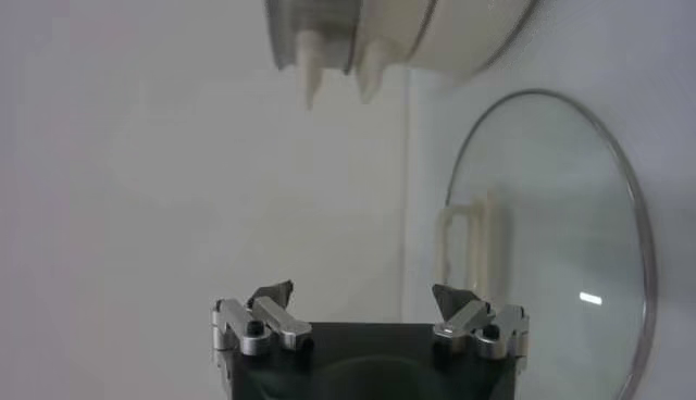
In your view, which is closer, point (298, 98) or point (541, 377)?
point (541, 377)

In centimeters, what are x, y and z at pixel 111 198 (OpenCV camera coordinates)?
(-42.5, -1.4, 64.0)

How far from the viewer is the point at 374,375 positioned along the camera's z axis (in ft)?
0.445

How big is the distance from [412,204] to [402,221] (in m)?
0.057

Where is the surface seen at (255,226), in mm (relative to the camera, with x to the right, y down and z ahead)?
(-171, 38, 659)

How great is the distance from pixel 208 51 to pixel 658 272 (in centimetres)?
69.2

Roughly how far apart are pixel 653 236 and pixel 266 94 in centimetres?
59.8

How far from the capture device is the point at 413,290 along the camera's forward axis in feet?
1.956

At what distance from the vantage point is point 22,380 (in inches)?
25.15

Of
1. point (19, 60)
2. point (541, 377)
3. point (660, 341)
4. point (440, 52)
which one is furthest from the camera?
point (19, 60)

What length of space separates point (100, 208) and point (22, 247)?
0.148m

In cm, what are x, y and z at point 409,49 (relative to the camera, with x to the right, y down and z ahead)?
(5.5, -14.1, 32.3)

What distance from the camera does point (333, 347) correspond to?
0.507 ft

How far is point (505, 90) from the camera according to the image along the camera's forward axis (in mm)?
334

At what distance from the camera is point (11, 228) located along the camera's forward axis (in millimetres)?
623

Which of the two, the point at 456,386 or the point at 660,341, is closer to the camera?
the point at 456,386

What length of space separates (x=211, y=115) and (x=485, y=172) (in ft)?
1.628

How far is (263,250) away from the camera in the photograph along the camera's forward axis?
2.168 ft

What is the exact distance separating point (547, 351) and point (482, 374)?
19.0cm

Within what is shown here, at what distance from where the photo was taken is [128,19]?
0.616 m

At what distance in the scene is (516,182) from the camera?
32.1 centimetres

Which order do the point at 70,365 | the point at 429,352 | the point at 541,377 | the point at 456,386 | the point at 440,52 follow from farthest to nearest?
the point at 70,365 → the point at 440,52 → the point at 541,377 → the point at 429,352 → the point at 456,386

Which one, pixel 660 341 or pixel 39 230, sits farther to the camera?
pixel 39 230
